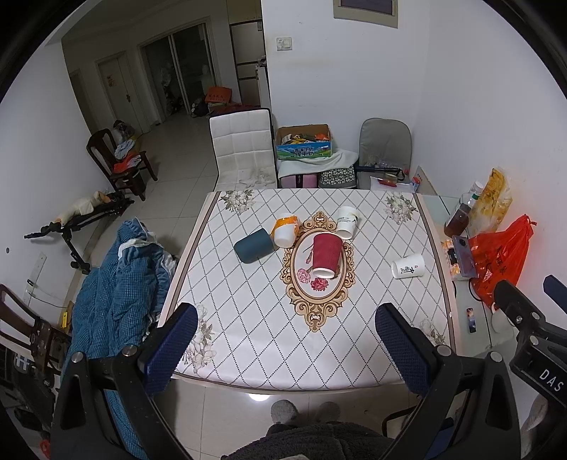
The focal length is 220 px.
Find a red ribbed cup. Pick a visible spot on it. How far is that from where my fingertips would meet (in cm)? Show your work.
Where the fingertips would meet: pixel (285, 297), depth ≈ 13.1 cm
Red ribbed cup: pixel (325, 254), depth ≈ 59.3 cm
Forward = object depth - fingertip depth = 59.3 - 13.1 = 46.2 cm
Right of the fingertips ≈ 11.1 cm
Down from the fingertips ≈ 0.4 cm
Distance = √(forward² + right² + down²) = √(46.2² + 11.1² + 0.4²) = 47.5 cm
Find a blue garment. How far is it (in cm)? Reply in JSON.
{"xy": [117, 294], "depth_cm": 85.4}
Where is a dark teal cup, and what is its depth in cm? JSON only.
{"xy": [254, 245], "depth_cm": 63.8}
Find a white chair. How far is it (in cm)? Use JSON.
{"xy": [242, 148], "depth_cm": 135.0}
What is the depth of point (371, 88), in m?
1.05
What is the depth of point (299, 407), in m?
0.94
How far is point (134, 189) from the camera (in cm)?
201.5
